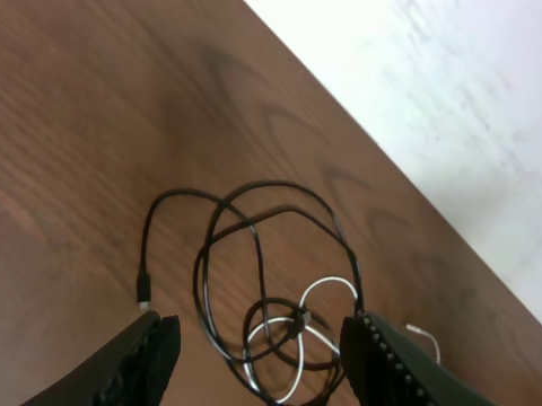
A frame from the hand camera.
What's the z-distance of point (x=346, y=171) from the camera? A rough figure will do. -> The camera is 19 inches from point (x=346, y=171).
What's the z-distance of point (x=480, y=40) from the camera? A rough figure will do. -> The camera is 15 inches from point (x=480, y=40).
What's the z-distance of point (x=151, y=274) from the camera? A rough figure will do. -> The camera is 13 inches from point (x=151, y=274).
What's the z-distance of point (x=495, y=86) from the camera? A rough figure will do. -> The camera is 16 inches from point (x=495, y=86).
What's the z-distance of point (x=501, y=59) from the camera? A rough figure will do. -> The camera is 15 inches from point (x=501, y=59).
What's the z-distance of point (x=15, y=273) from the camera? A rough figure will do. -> The camera is 11 inches from point (x=15, y=273).
